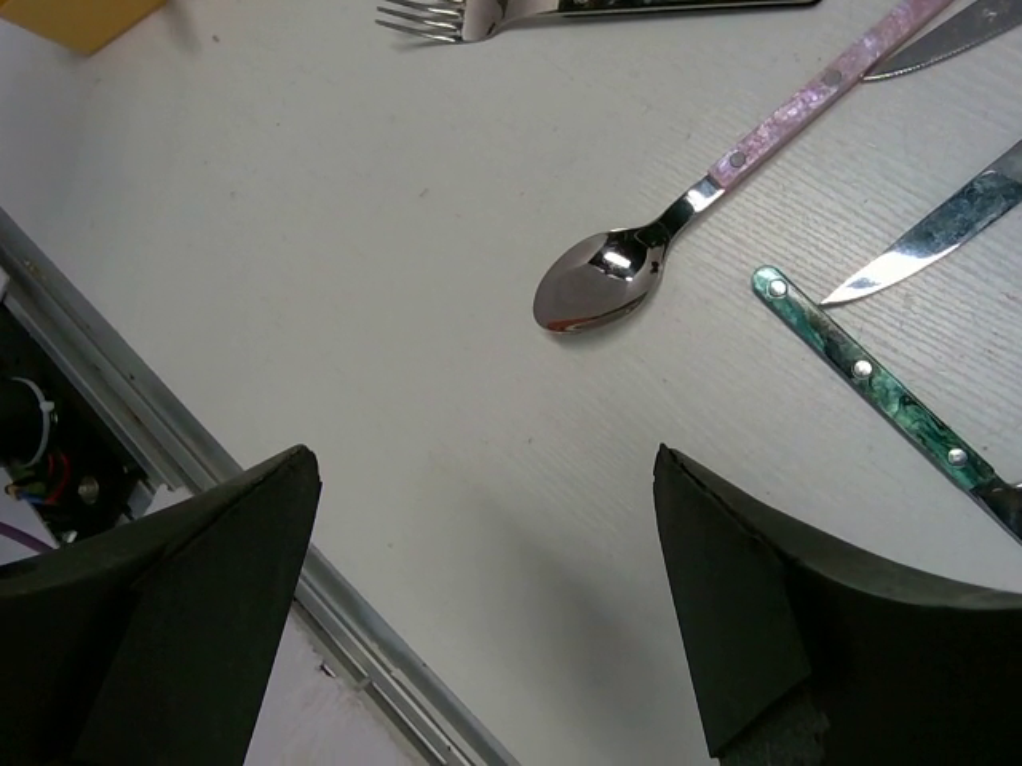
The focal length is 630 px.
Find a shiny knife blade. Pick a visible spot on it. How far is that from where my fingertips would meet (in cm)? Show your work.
Where the fingertips would meet: pixel (484, 462), depth ≈ 14.9 cm
Shiny knife blade: pixel (992, 192), depth ≈ 23.4 cm
Forward = object depth - fingertip depth = 23.4 - 14.9 = 8.5 cm
Right of the fingertips ≈ 18.9 cm
Down from the fingertips ≈ -9.3 cm
Distance = √(forward² + right² + down²) = √(8.5² + 18.9² + (-9.3)²) = 22.7 cm
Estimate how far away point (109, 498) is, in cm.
42.2
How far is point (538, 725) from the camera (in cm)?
30.8
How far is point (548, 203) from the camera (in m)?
0.307
